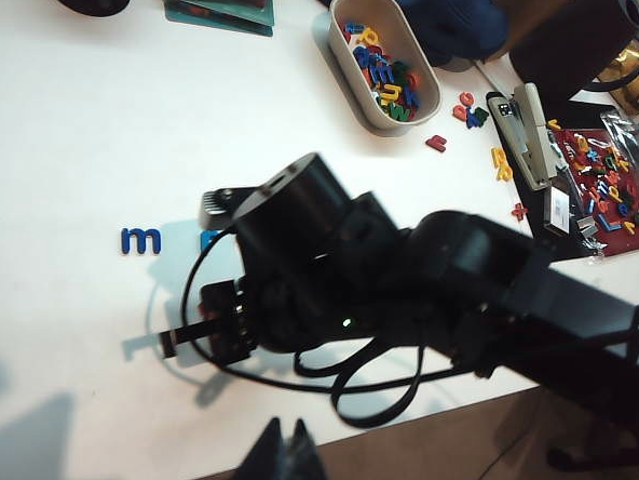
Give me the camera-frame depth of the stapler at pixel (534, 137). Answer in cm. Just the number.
72.2
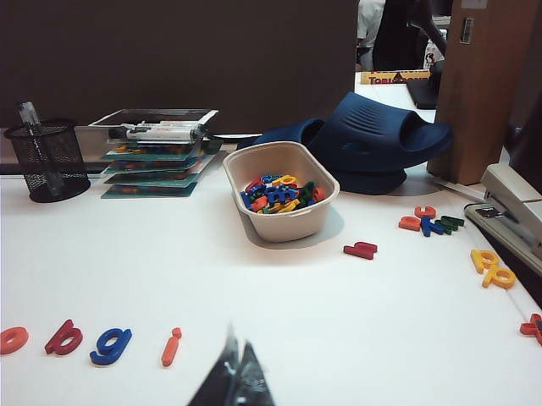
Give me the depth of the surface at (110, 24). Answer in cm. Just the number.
64.2
